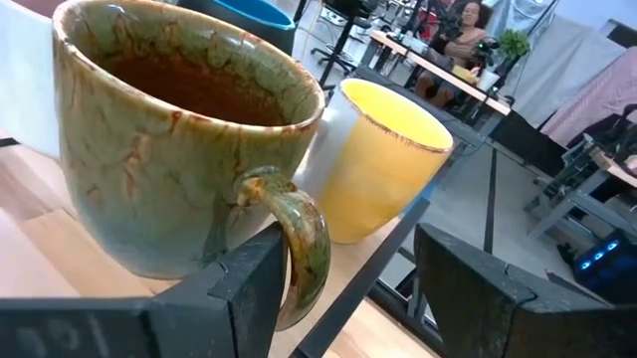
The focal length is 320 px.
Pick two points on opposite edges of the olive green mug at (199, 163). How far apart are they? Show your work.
Actual span: about 8.8 cm
Endpoints: (62, 168), (300, 160)
Span in pixels = sqrt((300 - 62)^2 + (168 - 160)^2) = 238 px
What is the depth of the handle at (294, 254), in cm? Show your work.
Actual span: about 4.8 cm
Endpoints: (268, 167), (310, 308)
Span in pixels = sqrt((310 - 268)^2 + (308 - 167)^2) = 147 px
Depth = focal length * actual span / span in pixels = 320 * 4.8 / 147 = 10.4 cm
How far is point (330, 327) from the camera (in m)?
0.15
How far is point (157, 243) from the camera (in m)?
0.12
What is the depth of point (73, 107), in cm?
9.8
